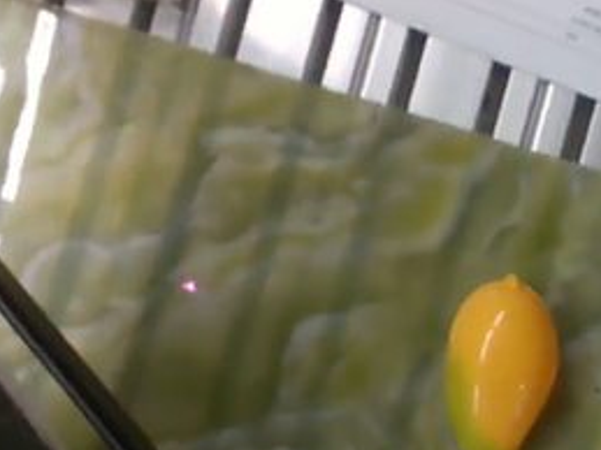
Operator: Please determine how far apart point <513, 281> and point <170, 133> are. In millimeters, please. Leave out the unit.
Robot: 167
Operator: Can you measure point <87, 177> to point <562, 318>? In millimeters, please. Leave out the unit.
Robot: 217
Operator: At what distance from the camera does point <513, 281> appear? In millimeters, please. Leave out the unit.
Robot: 420
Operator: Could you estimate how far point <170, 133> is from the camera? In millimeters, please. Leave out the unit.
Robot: 480
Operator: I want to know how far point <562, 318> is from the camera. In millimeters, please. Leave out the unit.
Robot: 441
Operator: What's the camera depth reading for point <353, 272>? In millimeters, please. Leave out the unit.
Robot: 459
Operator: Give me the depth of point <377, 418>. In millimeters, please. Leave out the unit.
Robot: 451
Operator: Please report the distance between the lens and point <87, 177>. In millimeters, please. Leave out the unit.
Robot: 483
